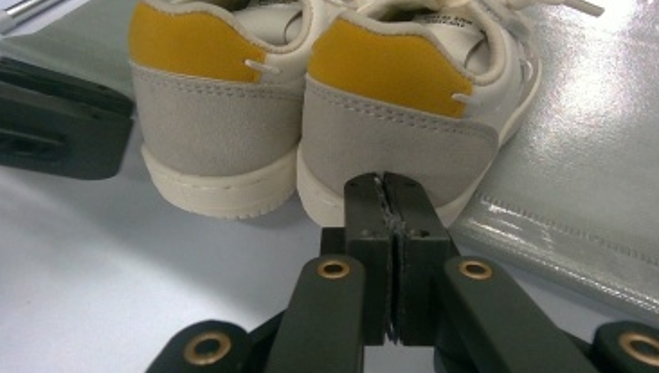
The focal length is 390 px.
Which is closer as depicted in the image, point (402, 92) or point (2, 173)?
point (402, 92)

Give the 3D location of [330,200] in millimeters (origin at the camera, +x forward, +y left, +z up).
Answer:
(108, 0, -4)

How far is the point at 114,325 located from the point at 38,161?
0.202 ft

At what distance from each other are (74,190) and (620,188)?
240 mm

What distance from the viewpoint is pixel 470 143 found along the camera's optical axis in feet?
0.293

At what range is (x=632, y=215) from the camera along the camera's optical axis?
153 millimetres

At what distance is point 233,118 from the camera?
0.122 m

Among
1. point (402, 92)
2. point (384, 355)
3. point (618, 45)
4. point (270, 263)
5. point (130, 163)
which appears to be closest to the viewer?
point (402, 92)

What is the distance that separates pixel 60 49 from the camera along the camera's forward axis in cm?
24.3

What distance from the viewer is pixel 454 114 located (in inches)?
3.31

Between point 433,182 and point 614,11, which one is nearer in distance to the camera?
point 433,182

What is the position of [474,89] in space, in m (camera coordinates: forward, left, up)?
(0.081, -0.031, 0.021)

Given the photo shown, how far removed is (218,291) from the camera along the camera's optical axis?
0.484ft

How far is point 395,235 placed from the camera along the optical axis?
0.260 feet

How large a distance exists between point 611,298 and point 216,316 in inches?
5.52

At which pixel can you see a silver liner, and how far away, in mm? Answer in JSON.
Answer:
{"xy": [614, 148], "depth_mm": 174}

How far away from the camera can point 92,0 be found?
27.7 cm

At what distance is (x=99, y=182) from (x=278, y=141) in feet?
0.344
